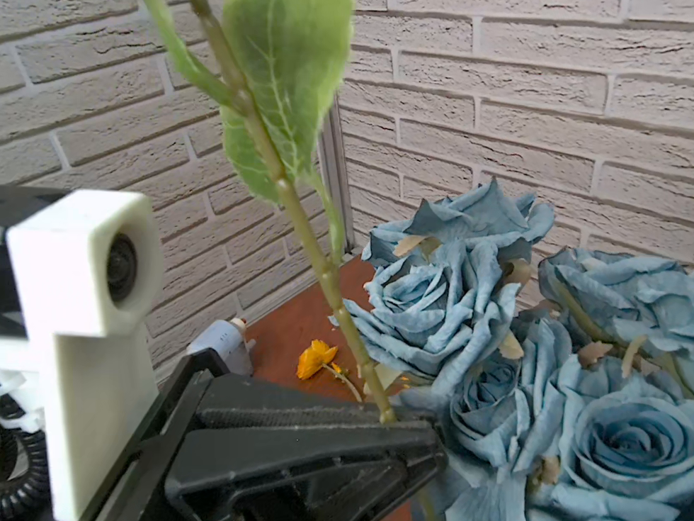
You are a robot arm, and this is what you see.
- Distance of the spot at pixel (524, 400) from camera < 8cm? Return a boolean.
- false
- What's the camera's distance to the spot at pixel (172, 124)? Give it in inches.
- 27.7in
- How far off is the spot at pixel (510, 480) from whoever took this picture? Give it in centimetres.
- 14.8cm
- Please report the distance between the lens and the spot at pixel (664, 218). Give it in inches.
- 20.7in
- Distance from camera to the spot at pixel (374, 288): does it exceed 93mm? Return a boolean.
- true
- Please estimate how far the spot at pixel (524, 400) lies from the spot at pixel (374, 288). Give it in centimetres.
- 7.7cm
